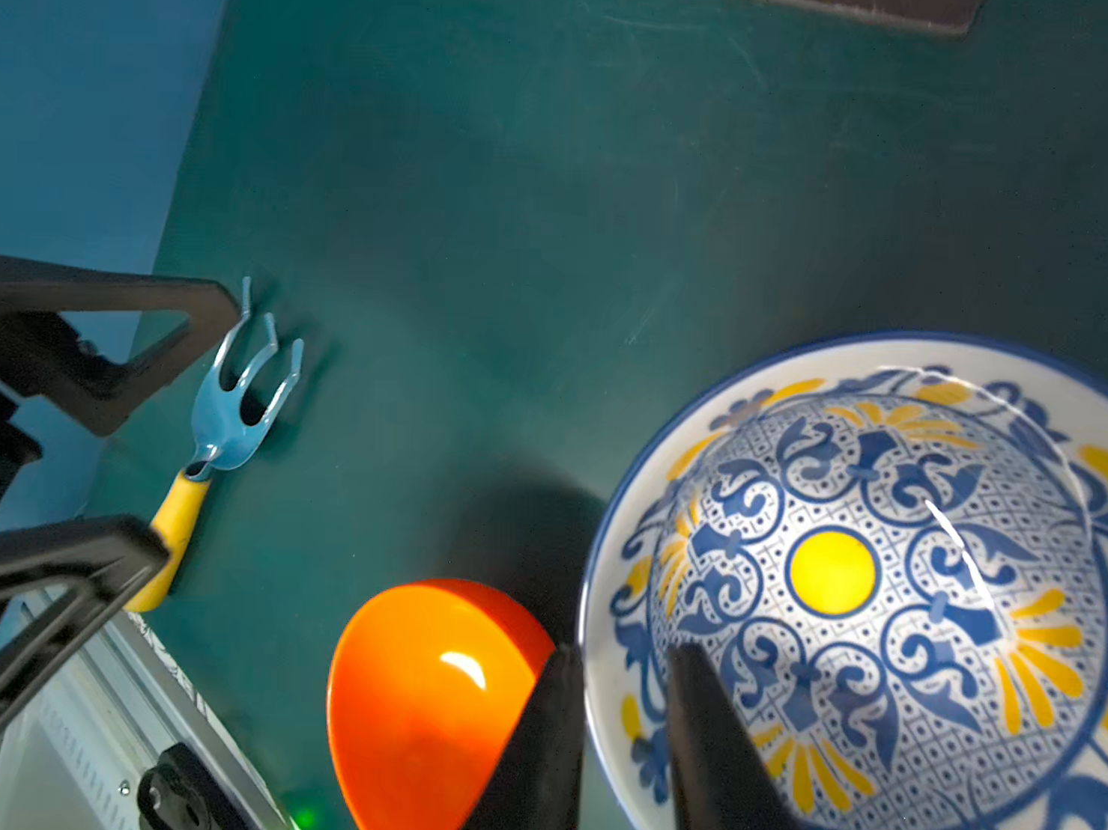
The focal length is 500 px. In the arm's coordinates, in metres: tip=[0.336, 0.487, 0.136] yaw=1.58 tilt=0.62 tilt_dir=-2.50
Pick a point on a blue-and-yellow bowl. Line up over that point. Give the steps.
Blue-and-yellow bowl: pixel (929, 594)
Spot straight below the gripper: (738, 547)
Error right in the picture ~ 0.058 m
Error up in the picture ~ 0.005 m (as if seen from straight overhead; perspective puts the point's pixel below the landing spot)
Picture right, in the arm's axes = (cos(yaw), sin(yaw)) = (cos(1.58), sin(1.58)) = (-0.009, 1.000)
Picture up, in the arm's axes = (-sin(yaw), cos(yaw)) = (-1.000, -0.009)
Move = error right * picture right + error up * picture up = 0.058 * (-0.009, 1.000) + 0.005 * (-1.000, -0.009) = (-0.006, 0.058) m
Target = tip + move = (0.336, 0.487) + (-0.006, 0.058) = (0.330, 0.545) m
Length of the move = sqrt((-0.006)**2 + 0.058**2) = 0.058 m
Lined up before moving (within 0.02 m)? 0.058 >= 0.02, so no
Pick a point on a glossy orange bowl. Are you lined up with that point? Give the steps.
Glossy orange bowl: pixel (431, 718)
Spot straight below the gripper: (738, 547)
Error right in the picture ~ -0.137 m
Error up in the picture ~ -0.083 m
Picture right, in the arm's axes = (cos(yaw), sin(yaw)) = (cos(1.58), sin(1.58)) = (-0.009, 1.000)
Picture up, in the arm's axes = (-sin(yaw), cos(yaw)) = (-1.000, -0.009)
Move = error right * picture right + error up * picture up = -0.137 * (-0.009, 1.000) + (-0.083) * (-1.000, -0.009) = (0.084, -0.136) m
Target = tip + move = (0.336, 0.487) + (0.084, -0.136) = (0.420, 0.351) m
Length of the move = sqrt(0.084**2 + (-0.136)**2) = 0.160 m
Lined up (within 0.02 m)? 0.160 >= 0.02, so no
